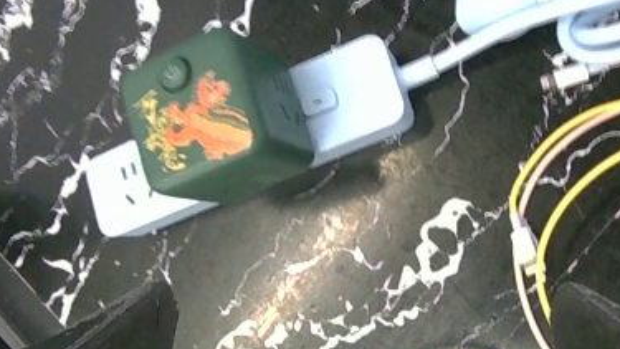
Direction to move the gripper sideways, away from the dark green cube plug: right.
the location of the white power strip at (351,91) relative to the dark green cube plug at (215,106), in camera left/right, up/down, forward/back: 2.0 in right, 0.6 in up and 1.8 in forward
